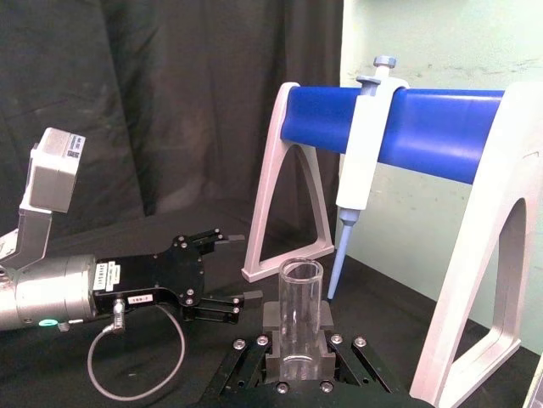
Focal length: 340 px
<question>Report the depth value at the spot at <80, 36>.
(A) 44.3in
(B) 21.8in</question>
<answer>B</answer>
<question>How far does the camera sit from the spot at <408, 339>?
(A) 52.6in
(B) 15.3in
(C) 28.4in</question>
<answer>B</answer>
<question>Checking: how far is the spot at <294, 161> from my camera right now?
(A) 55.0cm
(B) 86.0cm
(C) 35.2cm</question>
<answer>B</answer>
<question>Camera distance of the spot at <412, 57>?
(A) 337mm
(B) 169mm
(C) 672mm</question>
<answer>C</answer>
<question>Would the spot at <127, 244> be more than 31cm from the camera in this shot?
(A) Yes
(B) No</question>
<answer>A</answer>
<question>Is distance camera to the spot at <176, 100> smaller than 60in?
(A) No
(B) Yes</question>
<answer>B</answer>
